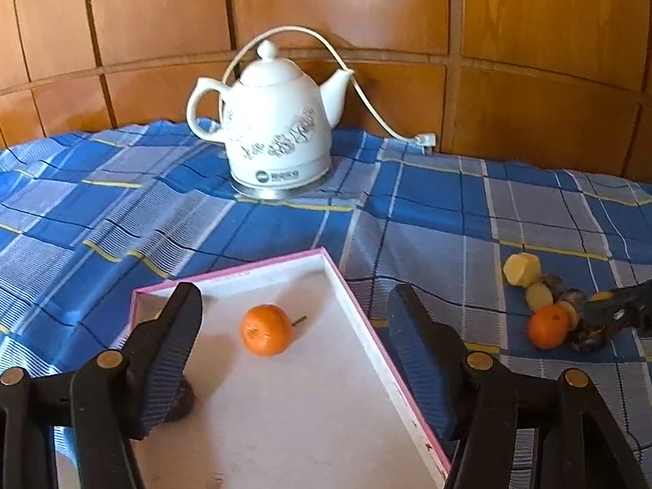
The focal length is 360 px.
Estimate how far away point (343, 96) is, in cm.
46.9
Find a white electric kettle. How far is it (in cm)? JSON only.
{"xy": [278, 118], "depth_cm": 43.2}
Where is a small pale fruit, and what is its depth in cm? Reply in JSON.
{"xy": [522, 267], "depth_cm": 29.5}
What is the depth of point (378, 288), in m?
0.310
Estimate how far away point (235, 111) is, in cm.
45.0
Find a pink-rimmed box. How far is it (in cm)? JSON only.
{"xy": [303, 445], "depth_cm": 20.1}
